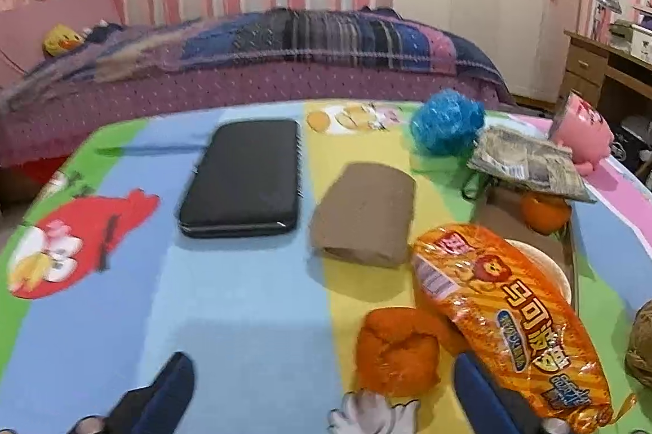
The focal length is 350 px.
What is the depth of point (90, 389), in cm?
13.2
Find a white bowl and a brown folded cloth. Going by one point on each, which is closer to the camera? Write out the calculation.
White bowl: at (550, 264), depth ≈ 16.4 cm
Brown folded cloth: at (364, 214), depth ≈ 18.6 cm
Comparison: 16.4 < 18.6
Closer: white bowl
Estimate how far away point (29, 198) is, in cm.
111.5
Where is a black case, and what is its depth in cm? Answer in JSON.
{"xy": [240, 180], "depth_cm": 23.4}
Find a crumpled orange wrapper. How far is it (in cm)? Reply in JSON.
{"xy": [398, 352], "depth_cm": 13.0}
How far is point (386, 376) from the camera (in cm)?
12.7
